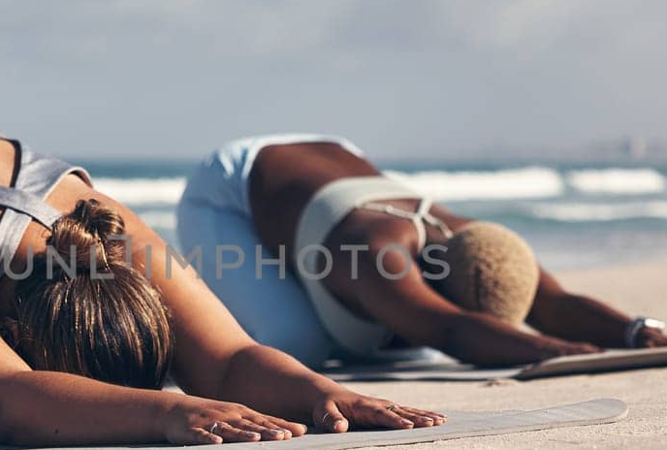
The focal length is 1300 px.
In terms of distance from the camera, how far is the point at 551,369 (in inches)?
180

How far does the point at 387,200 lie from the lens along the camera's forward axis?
552 centimetres

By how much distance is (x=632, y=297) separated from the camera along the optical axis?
8.93m

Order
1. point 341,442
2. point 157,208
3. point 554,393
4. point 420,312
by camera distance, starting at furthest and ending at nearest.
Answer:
point 157,208
point 420,312
point 554,393
point 341,442

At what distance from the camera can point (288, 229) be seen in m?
5.56

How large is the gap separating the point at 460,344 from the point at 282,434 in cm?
244

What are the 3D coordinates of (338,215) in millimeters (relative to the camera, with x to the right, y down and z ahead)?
(20, -37, 5414)

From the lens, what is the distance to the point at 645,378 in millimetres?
4368

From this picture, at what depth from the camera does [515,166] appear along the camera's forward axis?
6025 centimetres

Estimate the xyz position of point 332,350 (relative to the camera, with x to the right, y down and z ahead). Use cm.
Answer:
(-1, 54, 565)

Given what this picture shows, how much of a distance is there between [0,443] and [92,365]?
29cm

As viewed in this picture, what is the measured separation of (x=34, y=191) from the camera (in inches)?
133

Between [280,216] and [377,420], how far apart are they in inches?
105

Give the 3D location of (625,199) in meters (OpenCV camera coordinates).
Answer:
(6.74, -0.58, 30.93)

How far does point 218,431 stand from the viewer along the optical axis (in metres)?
2.79

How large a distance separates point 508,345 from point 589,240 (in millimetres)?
12291

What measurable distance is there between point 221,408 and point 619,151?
73.4 meters

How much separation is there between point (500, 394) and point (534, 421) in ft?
4.19

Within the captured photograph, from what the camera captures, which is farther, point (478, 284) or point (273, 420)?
point (478, 284)

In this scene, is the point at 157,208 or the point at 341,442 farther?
the point at 157,208

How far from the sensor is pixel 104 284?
3.05 m

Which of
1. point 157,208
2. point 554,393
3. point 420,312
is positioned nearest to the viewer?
point 554,393

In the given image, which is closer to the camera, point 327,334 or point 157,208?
point 327,334
